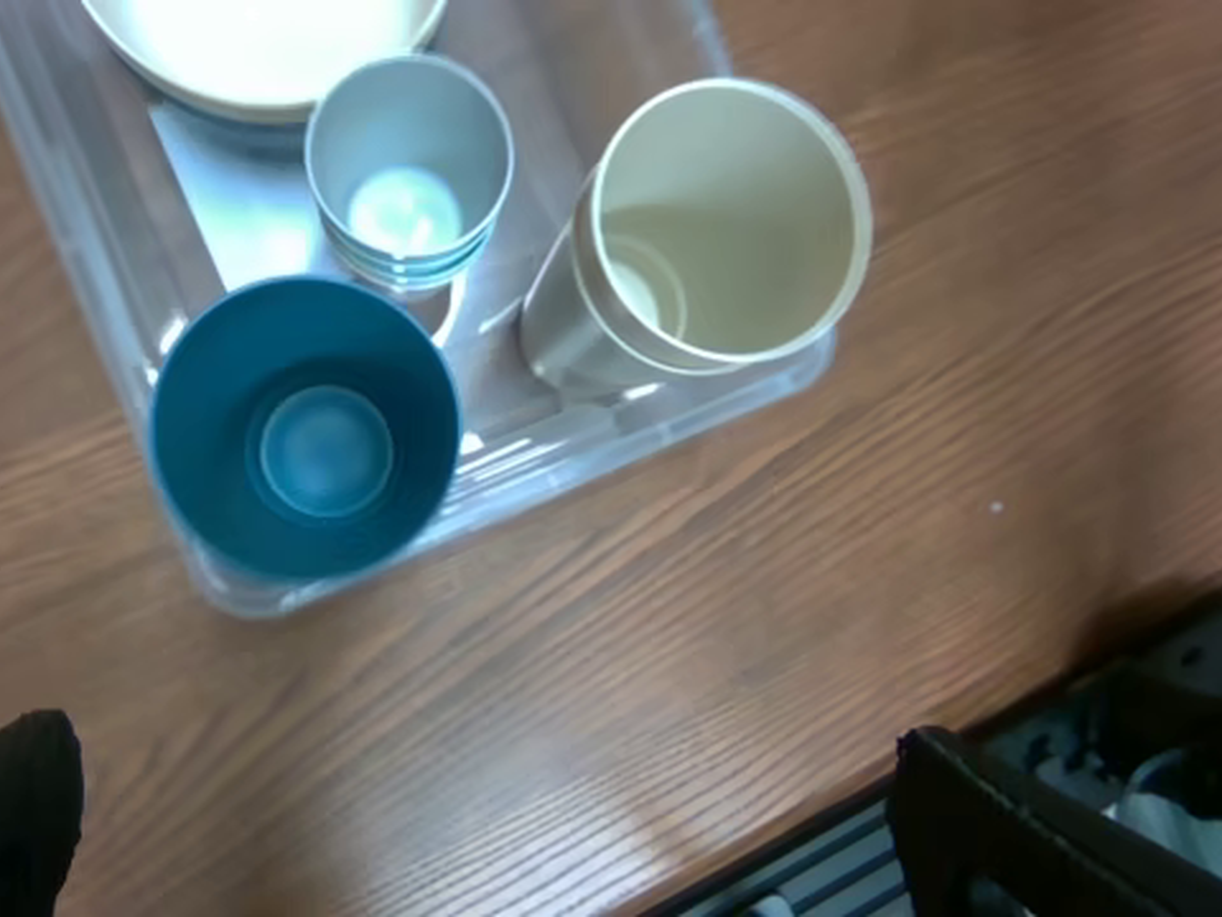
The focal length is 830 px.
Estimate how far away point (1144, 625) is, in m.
0.51
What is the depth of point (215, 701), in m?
0.43
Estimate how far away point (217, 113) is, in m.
0.35
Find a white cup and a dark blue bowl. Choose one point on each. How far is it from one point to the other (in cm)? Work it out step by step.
White cup: at (706, 266), depth ≈ 36.0 cm
Dark blue bowl: at (260, 431), depth ≈ 33.0 cm
Offset in the image plane ≈ 19.9 cm
Depth offset = 36.0 − 33.0 = 3.0 cm
Distance = √(offset in the image plane² + depth offset²) = √(19.9² + 3.0²) = 20.1 cm
